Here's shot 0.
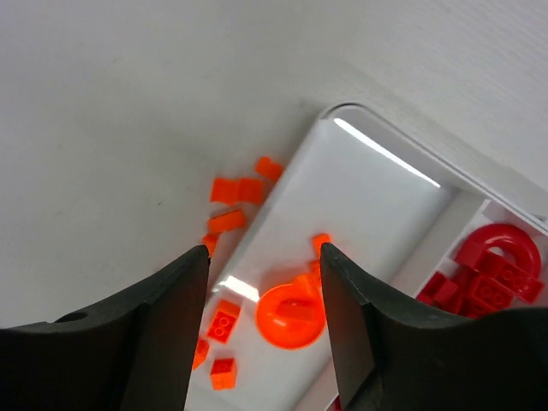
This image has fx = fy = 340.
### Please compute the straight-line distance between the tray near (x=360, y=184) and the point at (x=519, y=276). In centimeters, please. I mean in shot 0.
Roughly 11.4 cm in a straight line.

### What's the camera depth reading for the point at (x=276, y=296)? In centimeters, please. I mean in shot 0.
I'd estimate 21.6 cm.

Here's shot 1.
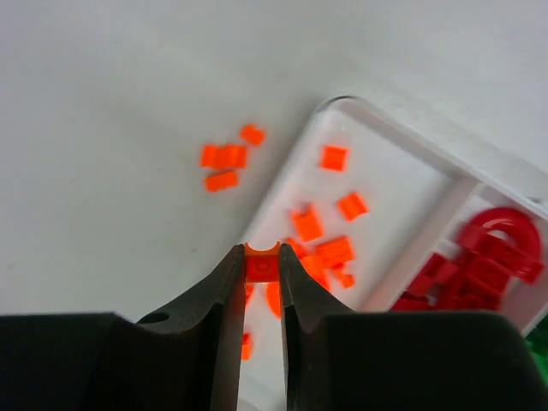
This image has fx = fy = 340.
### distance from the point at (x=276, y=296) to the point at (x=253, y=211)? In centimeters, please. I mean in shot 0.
It comes to 5.8 cm.

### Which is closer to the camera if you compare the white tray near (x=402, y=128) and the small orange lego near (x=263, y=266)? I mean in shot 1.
Closer: the small orange lego

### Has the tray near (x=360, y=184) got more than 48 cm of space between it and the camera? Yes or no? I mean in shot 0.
no

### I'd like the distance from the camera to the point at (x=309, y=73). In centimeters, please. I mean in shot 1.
Roughly 23.1 cm from the viewpoint.

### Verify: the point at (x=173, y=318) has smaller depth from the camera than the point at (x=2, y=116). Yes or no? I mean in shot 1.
yes

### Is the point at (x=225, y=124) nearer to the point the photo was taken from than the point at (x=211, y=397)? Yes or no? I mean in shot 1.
no

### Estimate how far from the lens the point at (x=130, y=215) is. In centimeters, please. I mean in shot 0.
I'd estimate 23.1 cm.

